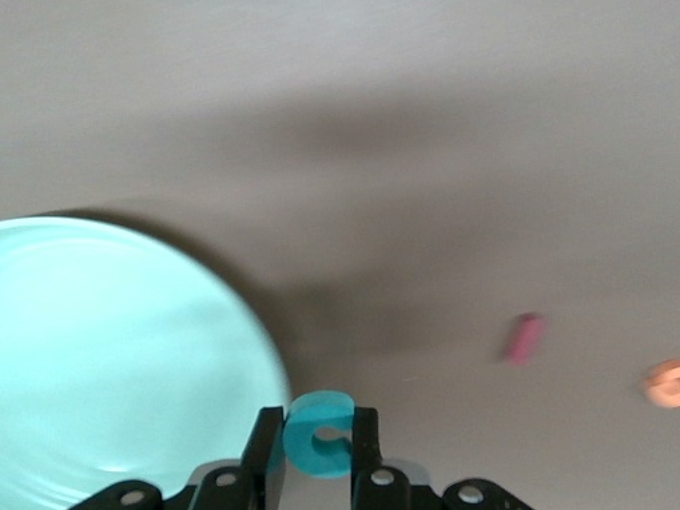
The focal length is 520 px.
Input: Estimate the camera's range to the surface at (150, 132). Use cm.
Output: 23.4 centimeters.
Input: Quick one: depth of the surface at (257, 111)? Use cm.
Output: 23.1 centimeters.
Input: dist the surface at (669, 495) to the surface at (150, 132)? Use cm.
Output: 35.3 centimeters.
Input: Please report the distance between the lens and the surface at (142, 307). Use cm.
Output: 25.6 centimeters.
Input: closer to camera: the surface at (669, 495) or the surface at (254, 407)?
Output: The surface at (254, 407).
